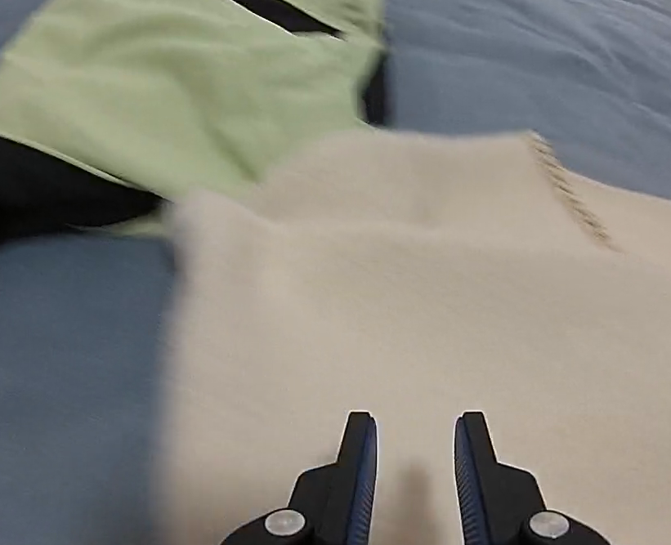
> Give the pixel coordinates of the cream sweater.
[491, 320]
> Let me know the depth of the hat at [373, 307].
This photo doesn't show any hat.
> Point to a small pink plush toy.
I don't see a small pink plush toy.
